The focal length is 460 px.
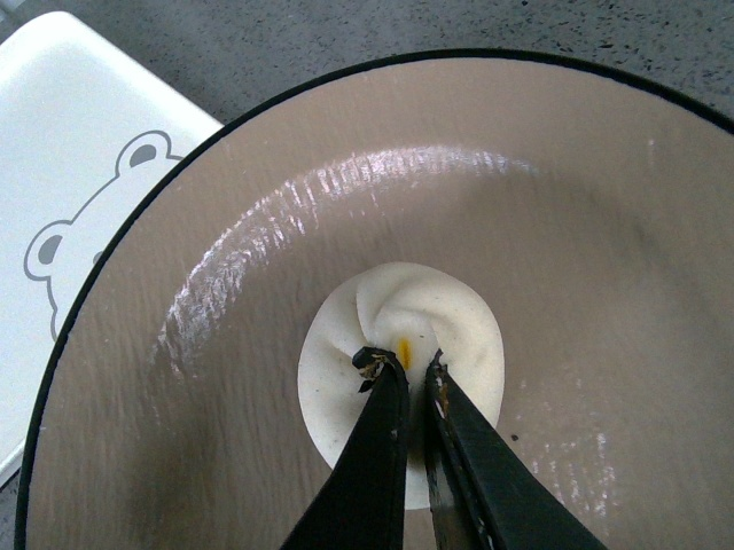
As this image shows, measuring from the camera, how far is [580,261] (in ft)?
0.436

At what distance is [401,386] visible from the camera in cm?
8.5

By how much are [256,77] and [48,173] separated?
14.2 centimetres

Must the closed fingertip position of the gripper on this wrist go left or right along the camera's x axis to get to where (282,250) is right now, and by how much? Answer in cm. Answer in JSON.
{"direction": "left", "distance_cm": 3.9}

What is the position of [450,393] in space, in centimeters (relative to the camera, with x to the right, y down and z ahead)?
(1.5, 2.1, 8.4)

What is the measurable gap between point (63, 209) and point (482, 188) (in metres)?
0.236

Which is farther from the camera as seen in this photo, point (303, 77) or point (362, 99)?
point (303, 77)

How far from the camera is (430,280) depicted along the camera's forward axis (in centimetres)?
10.8

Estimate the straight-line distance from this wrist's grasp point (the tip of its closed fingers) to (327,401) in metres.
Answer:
0.019

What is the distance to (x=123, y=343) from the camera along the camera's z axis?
15.0 centimetres

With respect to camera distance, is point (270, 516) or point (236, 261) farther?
point (236, 261)

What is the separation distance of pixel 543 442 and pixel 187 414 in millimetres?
109

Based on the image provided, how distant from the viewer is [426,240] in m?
0.152

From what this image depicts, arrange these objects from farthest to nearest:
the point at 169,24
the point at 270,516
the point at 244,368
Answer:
the point at 169,24, the point at 244,368, the point at 270,516

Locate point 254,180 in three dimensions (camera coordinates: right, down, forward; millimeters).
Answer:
(-40, -36, 161)

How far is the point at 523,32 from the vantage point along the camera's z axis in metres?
0.208

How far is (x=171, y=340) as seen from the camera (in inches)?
6.11

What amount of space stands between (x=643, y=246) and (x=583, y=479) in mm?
64

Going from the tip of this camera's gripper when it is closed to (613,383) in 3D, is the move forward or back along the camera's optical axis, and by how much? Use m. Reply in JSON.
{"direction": "forward", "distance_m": 0.020}

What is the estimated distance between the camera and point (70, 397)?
140 mm

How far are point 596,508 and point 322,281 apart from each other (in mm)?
102

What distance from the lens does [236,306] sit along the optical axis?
0.524 feet

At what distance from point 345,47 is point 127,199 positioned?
141mm

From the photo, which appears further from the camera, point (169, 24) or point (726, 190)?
point (169, 24)

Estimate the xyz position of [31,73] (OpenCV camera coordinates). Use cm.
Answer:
(-23.7, -14.7, 32.1)

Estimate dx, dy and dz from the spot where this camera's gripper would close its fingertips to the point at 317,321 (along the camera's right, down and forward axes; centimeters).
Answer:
(-2.1, -1.2, 1.2)

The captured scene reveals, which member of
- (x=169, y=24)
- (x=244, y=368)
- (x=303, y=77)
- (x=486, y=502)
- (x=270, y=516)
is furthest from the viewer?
(x=169, y=24)
